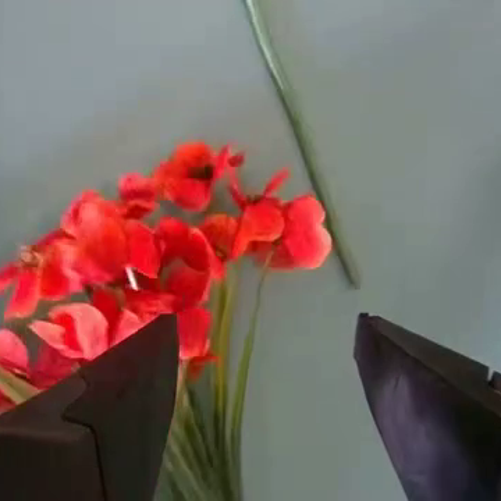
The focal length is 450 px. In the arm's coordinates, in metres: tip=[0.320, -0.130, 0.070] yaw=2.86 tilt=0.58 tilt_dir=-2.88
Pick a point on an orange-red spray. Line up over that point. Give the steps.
Orange-red spray: at (159, 265)
Spot straight below the gripper: (212, 311)
Gap right in the picture ~ -0.018 m
Gap up in the picture ~ 0.015 m
Picture right, in the arm's axes = (cos(yaw), sin(yaw)) = (cos(2.86), sin(2.86)) = (-0.961, 0.278)
Picture up, in the arm's axes = (-sin(yaw), cos(yaw)) = (-0.278, -0.961)
Move = gap right * picture right + gap up * picture up = -0.018 * (-0.961, 0.278) + 0.015 * (-0.278, -0.961) = (0.013, -0.019) m
Goal = tip + move = (0.320, -0.130) + (0.013, -0.019) = (0.333, -0.149) m
Length of the move = sqrt(0.013**2 + (-0.019)**2) = 0.023 m
Lined up to begin with (within 0.02 m)? 0.023 >= 0.02, so no
